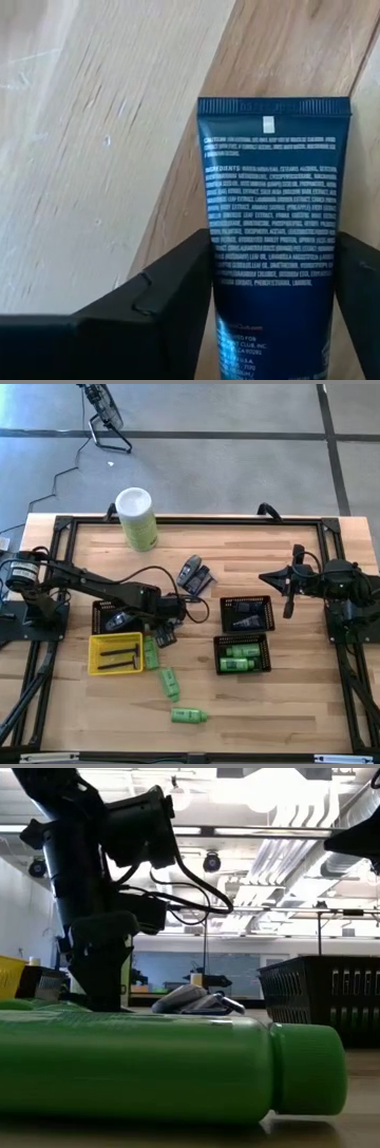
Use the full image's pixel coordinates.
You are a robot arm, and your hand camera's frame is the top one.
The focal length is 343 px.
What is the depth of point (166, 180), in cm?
10.5
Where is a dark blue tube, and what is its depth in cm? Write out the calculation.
Location: (272, 221)
Edge pixels: (210, 238), (337, 238)
Apparent span = 337 - 210 = 127 px
Physical span ≈ 3.4 cm
Distance = focal length * physical span / apparent span = 343 * 3.4 / 127 = 9.2 cm
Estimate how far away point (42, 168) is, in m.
0.10
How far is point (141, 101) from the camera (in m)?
0.10
